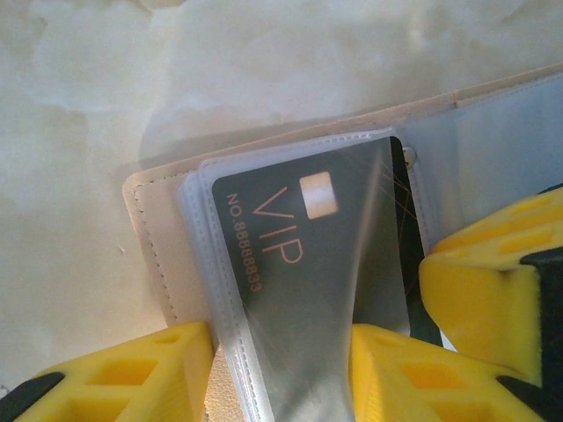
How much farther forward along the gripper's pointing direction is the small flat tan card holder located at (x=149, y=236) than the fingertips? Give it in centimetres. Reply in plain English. Along the gripper's pointing direction, the small flat tan card holder located at (x=149, y=236) lies ahead of the fingertips by 1.3 cm.
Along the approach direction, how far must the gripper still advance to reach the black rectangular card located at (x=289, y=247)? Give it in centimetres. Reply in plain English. The remaining forward travel before the fingers are even with the black rectangular card located at (x=289, y=247) is 0.7 cm.
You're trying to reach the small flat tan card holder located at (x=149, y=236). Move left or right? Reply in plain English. With the gripper as reference, the small flat tan card holder located at (x=149, y=236) sits to the left.
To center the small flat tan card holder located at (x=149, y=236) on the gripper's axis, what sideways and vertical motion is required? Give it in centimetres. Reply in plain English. To line the gripper up with the small flat tan card holder located at (x=149, y=236) in its own frame, it should move 3.5 cm to the left and 2.5 cm up.
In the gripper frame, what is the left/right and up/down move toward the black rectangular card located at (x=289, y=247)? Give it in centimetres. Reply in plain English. To line the gripper up with the black rectangular card located at (x=289, y=247) in its own frame, it should move 0.3 cm to the right and 2.5 cm up.
